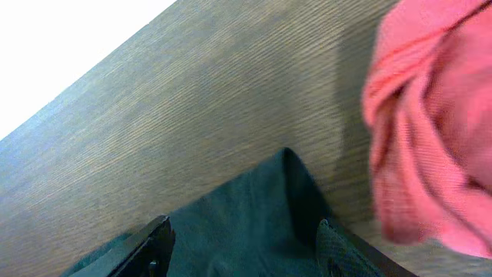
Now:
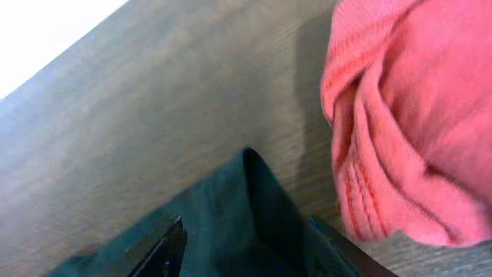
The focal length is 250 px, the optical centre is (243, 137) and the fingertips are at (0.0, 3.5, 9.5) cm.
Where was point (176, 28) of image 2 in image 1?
[221, 29]
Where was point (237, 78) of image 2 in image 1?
[278, 79]
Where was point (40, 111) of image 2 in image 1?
[95, 103]
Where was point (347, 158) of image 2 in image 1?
[385, 165]
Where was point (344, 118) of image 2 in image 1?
[385, 127]
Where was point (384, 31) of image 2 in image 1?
[431, 45]
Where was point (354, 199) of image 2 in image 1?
[389, 204]
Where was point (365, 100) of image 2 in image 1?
[407, 111]
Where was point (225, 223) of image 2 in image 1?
[262, 216]
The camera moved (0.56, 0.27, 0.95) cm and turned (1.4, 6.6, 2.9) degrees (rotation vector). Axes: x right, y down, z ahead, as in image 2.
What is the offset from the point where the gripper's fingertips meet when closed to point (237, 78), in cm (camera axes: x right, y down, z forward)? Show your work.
Same point in image 1: (278, 79)
Lens distortion: small
With the camera's turn undone = (278, 79) rotated by (-1.4, -6.6, -2.9) degrees = (246, 85)
Disparity in x = 246 − 237 = 9 px, too small to triangulate
Depth by eye ≈ 14.9 cm
Right of the camera = (x − centre x) × depth / focal length = (237 − 243) × 14.9 / 250 = -0.4 cm
Down from the camera = (y − centre y) × depth / focal length = (78 − 137) × 14.9 / 250 = -3.5 cm
Offset = (right, down, depth) − fingertips = (-0.4, -3.5, 14.9) − (0.0, 3.5, 9.5) = (-0.4, -7.0, 5.4) cm
Between the fingers? no
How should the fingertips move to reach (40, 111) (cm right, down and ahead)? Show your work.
Same point in image 1: (95, 103)
Lens distortion: small, but the shift is too small to rely on once the turn is undone
Depth by eye ≈ 23.5 cm
Right of the camera ≈ -19.4 cm
Down from the camera ≈ -2.5 cm
Offset = (right, down, depth) − fingertips = (-19.4, -2.5, 23.5) − (0.0, 3.5, 9.5) = (-19.4, -6.0, 14.0) cm
Between the fingers? no
